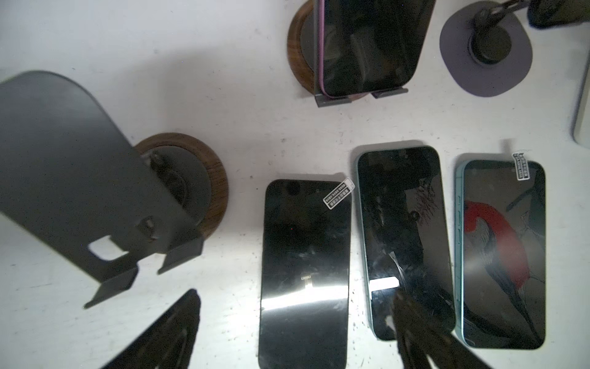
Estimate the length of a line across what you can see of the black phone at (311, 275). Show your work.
Real span ≈ 7.2 cm
Edges: (262, 273), (348, 277)
Span in pixels = √((348 - 262)² + (277 - 273)²) = 86 px
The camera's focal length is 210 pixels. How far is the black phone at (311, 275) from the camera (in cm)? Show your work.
Depth = focal length · real span / span in pixels = 210 · 7.2 / 86 = 17.6 cm
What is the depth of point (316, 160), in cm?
18.3
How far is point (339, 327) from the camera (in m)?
0.17
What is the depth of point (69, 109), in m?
0.08
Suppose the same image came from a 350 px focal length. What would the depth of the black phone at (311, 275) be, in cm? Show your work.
Depth = focal length · real span / span in pixels = 350 · 7.2 / 86 = 29.3 cm
